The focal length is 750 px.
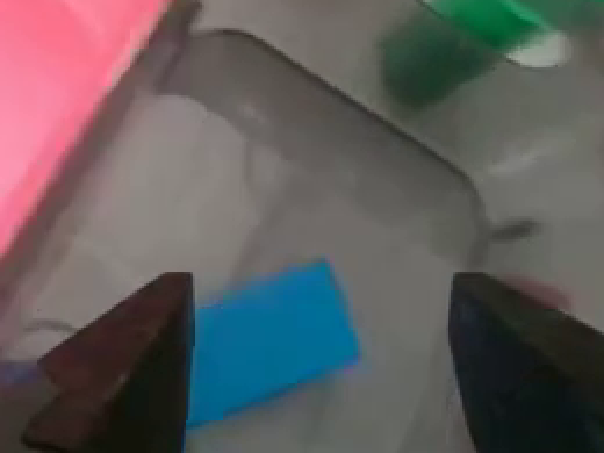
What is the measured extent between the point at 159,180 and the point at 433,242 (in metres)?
0.093

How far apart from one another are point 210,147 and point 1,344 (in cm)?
8.3

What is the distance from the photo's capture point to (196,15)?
0.212 m

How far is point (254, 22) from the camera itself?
0.790 ft

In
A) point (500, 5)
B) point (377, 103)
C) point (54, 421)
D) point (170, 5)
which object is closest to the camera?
point (54, 421)

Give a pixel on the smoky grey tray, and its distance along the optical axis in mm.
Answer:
(412, 238), 250 mm

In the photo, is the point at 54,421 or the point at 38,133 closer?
the point at 54,421

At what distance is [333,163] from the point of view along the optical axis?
24.4 cm

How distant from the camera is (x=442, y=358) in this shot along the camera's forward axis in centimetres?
24.6

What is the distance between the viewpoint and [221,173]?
22.8cm

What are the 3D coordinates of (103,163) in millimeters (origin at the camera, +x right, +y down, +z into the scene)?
(-58, -18, 213)

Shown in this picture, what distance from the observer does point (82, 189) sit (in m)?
0.209

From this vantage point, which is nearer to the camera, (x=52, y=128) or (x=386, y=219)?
(x=52, y=128)

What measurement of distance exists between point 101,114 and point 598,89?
133 mm

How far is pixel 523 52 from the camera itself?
0.698ft

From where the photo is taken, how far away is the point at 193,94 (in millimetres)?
229

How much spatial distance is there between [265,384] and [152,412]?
117mm

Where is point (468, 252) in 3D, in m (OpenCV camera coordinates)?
(0.054, 0.008, 0.257)
